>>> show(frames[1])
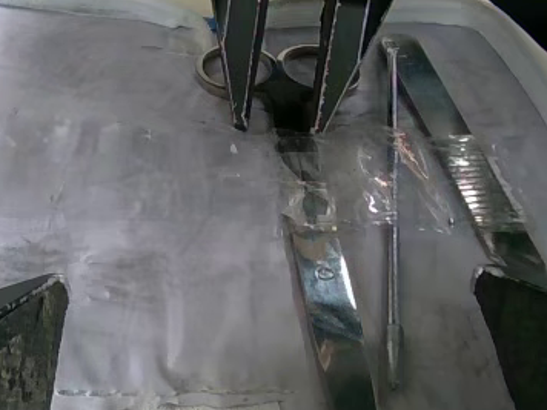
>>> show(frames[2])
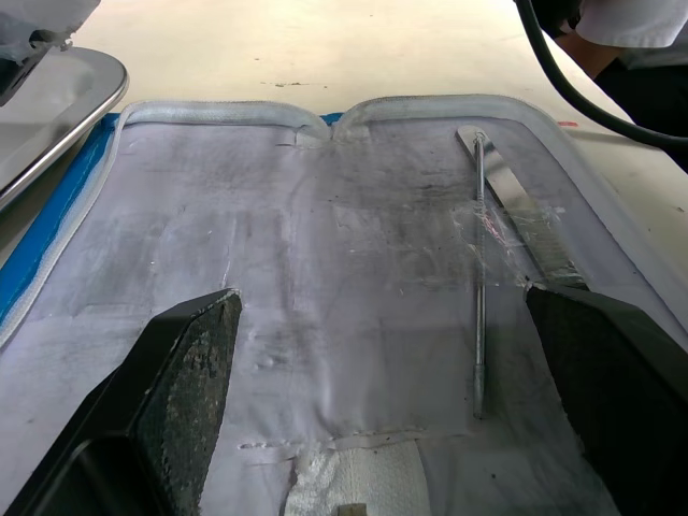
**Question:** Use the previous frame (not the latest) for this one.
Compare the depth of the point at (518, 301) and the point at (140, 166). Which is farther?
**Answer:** I think the point at (140, 166).

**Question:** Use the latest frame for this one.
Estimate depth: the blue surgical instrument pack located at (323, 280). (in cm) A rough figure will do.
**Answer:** About 11cm from the camera.

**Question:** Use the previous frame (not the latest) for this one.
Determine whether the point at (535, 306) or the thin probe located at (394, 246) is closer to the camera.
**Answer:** The point at (535, 306), by the look of it.

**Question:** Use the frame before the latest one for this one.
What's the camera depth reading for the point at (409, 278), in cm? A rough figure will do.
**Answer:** I'd say 12cm.

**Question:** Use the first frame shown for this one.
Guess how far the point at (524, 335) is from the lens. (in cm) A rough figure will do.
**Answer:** Maybe 9cm.

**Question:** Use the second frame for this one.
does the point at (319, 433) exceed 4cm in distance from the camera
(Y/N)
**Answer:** Y

